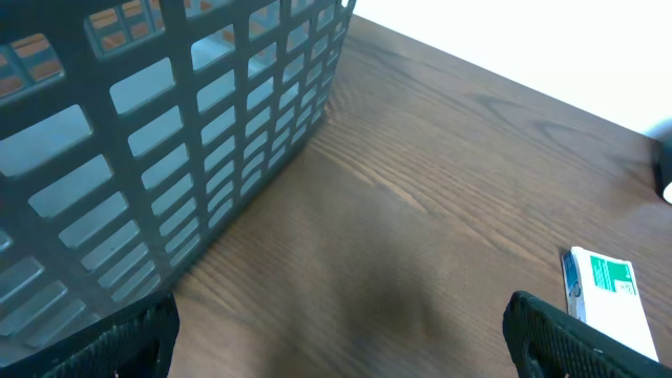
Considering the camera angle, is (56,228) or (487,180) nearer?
(56,228)

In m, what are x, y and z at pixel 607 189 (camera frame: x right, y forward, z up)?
(0.330, 0.415, 0.000)

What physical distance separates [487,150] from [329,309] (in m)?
0.286

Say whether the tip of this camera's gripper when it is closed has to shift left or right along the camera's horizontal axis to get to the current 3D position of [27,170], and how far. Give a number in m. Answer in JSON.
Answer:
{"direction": "left", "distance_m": 0.089}

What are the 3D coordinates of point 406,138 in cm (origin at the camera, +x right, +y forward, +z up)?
(8.2, 41.3, 6.3)

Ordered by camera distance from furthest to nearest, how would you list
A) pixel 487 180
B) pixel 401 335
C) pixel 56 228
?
pixel 487 180 → pixel 401 335 → pixel 56 228

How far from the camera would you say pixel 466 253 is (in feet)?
1.063

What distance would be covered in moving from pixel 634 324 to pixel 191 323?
349mm

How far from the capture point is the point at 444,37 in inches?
22.05

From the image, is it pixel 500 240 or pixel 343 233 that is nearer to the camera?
pixel 343 233

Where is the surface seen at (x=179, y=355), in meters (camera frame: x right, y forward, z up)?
(-0.110, 0.233, -0.114)

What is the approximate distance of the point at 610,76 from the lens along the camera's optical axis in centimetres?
48.5

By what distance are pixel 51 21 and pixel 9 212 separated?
0.057m

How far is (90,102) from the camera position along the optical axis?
105mm

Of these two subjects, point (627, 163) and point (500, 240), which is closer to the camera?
point (500, 240)

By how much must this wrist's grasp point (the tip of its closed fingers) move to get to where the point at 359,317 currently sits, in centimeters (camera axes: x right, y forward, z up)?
(1.7, 17.4, -6.7)

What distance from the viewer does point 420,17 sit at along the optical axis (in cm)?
55.9

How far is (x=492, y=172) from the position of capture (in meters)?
0.400

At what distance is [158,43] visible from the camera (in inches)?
4.58

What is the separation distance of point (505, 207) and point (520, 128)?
0.155 m

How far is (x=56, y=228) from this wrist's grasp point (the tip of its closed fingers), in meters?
0.103

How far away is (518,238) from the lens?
345 mm

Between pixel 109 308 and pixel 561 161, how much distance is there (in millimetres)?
491

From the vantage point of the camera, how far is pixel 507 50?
1.732 feet

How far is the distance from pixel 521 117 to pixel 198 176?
45.8 centimetres

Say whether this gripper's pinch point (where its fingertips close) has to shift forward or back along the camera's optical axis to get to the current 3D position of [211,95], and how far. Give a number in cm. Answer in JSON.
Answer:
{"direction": "forward", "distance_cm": 7.7}

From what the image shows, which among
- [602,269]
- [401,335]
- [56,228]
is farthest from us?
[602,269]
